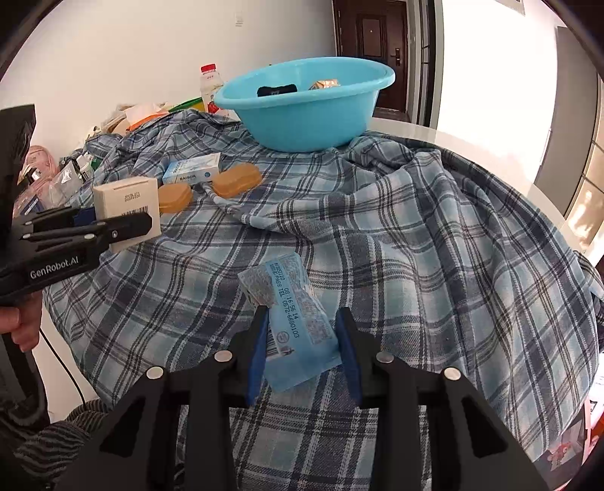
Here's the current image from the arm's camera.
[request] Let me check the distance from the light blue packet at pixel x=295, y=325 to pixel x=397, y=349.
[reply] Around 7.2 centimetres.
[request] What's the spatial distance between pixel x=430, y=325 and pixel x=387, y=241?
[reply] Around 8.3 centimetres.
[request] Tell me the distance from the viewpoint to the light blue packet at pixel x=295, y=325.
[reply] Around 10.7 centimetres.
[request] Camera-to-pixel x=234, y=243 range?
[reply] Around 21.6 centimetres.
